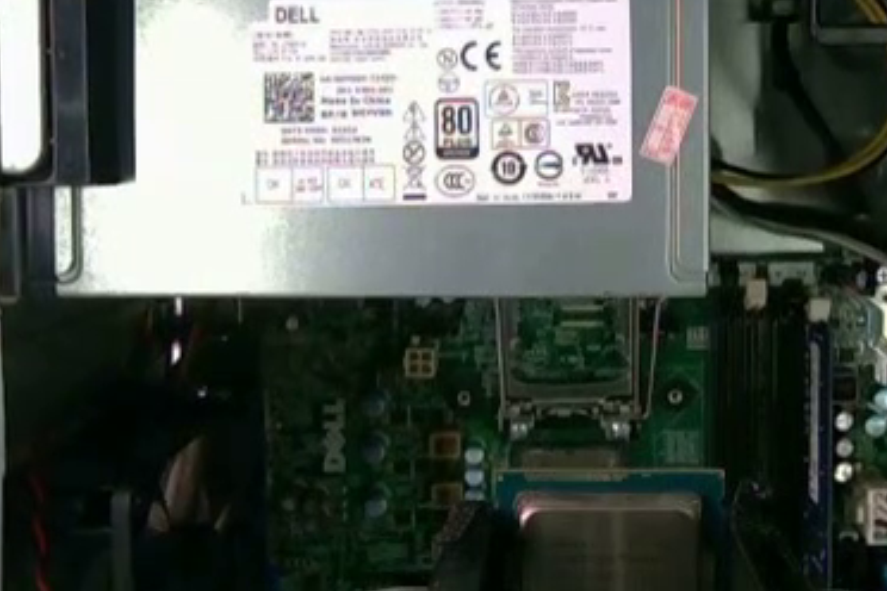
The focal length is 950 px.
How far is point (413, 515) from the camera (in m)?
0.335
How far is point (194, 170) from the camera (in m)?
0.191
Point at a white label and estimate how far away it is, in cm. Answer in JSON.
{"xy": [399, 98], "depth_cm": 19.2}
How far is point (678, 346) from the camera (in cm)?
33.6
